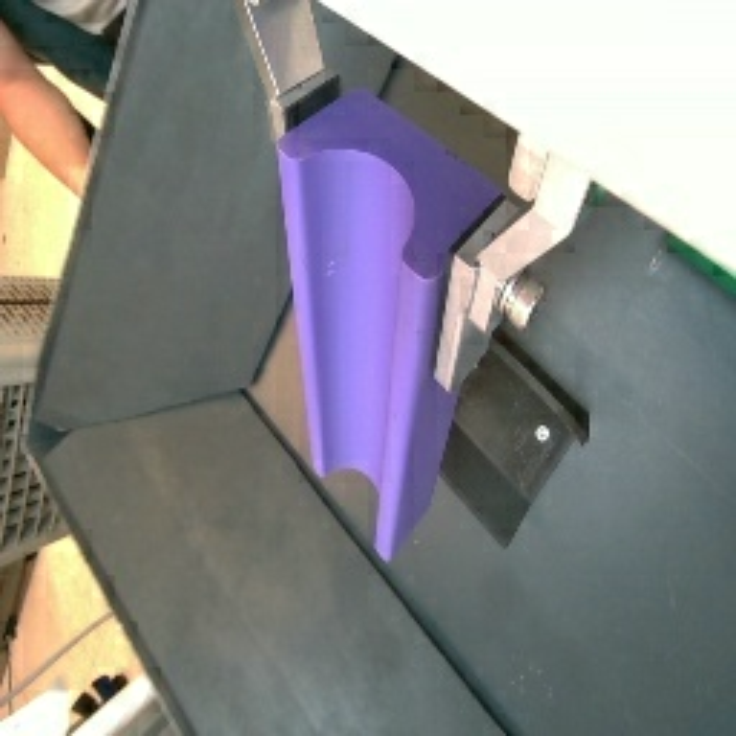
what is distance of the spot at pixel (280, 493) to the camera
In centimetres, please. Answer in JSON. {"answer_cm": 50}
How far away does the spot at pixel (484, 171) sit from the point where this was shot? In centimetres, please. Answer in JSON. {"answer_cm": 40}
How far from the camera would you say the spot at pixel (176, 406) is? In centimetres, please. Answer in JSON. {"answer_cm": 53}
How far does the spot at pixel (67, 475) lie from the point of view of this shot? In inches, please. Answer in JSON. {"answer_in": 19}
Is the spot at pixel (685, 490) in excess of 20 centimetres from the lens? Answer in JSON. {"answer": true}
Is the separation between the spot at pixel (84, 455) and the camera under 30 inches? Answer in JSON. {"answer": true}
